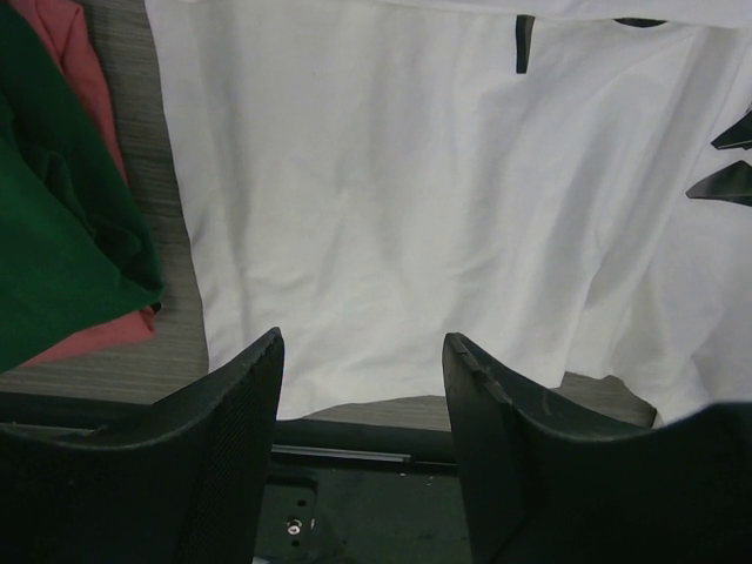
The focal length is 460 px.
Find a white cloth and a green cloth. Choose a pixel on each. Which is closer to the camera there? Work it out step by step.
White cloth: pixel (390, 190), depth ≈ 27.0 cm
Green cloth: pixel (79, 267), depth ≈ 19.3 cm
Comparison: 19.3 < 27.0
Answer: green cloth
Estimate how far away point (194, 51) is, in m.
0.235
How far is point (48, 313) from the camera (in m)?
0.201
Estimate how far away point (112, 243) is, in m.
0.222
